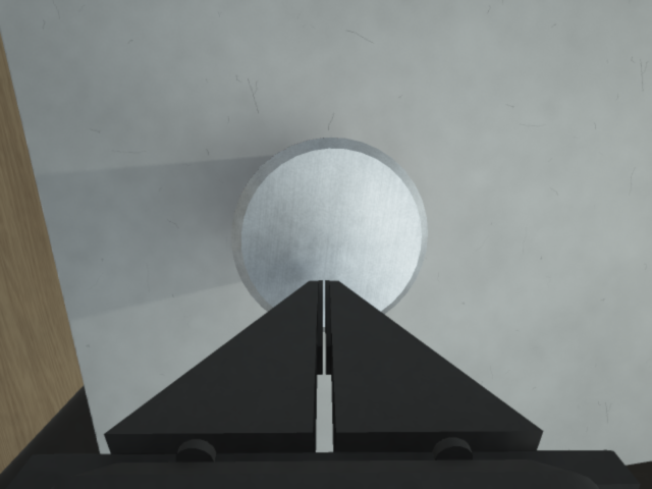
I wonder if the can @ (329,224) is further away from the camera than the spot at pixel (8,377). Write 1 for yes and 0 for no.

0

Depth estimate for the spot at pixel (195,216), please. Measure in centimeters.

23.0cm.

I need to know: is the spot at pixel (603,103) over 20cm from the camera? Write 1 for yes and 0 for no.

1

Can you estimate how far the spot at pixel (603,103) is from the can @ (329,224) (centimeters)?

23.9cm.

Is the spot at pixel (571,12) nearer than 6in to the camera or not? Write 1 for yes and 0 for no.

0

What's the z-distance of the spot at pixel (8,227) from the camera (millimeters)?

897mm.

